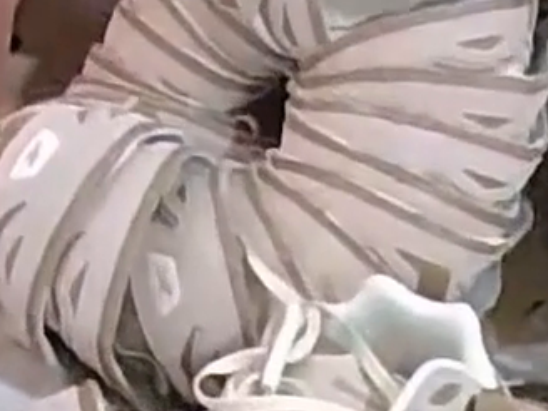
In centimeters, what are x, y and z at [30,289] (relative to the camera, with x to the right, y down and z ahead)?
(-13.9, 4.8, 64.8)

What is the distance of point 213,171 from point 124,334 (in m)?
0.118

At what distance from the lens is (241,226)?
0.672 m

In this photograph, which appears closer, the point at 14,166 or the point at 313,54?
the point at 14,166

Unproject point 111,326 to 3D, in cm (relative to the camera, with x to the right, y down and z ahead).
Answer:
(-9.2, 6.8, 64.4)

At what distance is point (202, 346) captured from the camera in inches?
26.20

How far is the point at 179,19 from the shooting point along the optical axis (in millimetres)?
818

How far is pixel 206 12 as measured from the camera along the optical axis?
80.9cm

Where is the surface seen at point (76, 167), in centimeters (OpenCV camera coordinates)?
(-11.5, -2.2, 65.5)

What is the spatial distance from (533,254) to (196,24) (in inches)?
11.93

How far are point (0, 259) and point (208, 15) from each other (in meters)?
0.254

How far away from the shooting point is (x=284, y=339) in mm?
533

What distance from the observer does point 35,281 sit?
647 millimetres

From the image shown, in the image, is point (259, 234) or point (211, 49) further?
point (211, 49)

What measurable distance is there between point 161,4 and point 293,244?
24.7cm

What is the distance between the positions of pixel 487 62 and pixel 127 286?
26.4cm

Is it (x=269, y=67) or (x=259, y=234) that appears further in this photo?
(x=269, y=67)

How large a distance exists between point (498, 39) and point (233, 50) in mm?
192

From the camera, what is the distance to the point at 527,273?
84.6 cm

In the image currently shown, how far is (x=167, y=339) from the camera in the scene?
66.5 cm

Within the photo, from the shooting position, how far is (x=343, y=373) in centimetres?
54.0
